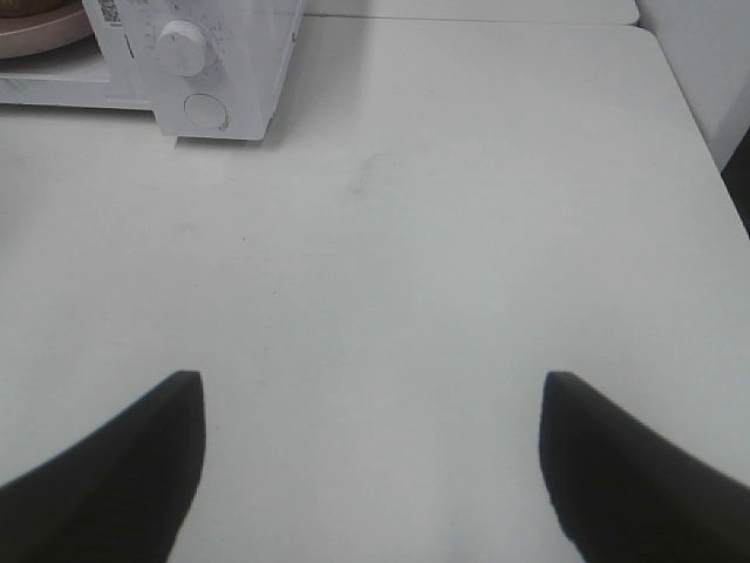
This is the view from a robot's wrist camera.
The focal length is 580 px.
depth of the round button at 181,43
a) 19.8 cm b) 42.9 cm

b

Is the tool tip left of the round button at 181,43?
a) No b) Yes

a

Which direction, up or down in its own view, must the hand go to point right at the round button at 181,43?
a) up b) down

a

